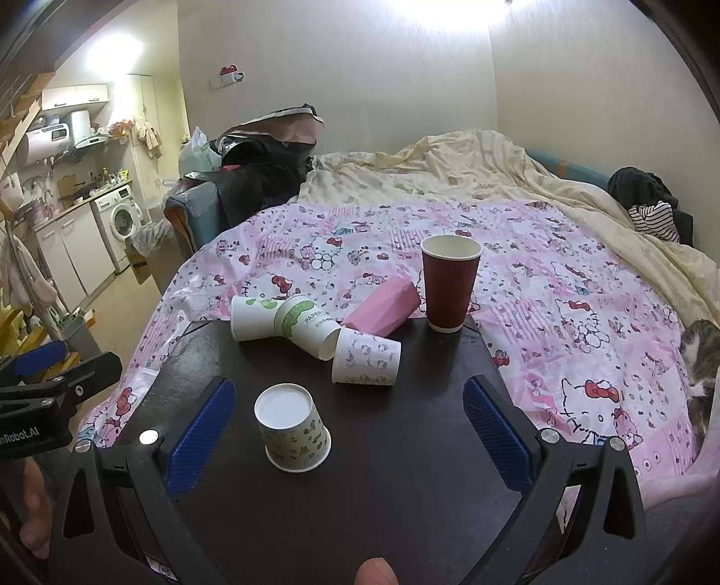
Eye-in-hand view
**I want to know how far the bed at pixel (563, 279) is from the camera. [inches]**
Close to 18.0 in.

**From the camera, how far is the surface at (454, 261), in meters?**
Close to 0.328 m.

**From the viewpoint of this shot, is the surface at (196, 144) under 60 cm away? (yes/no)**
No.

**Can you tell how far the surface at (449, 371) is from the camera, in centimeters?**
Estimated at 33.6 cm.

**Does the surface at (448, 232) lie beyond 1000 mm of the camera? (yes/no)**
No.

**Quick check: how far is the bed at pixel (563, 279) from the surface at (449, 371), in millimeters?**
roughly 371 mm

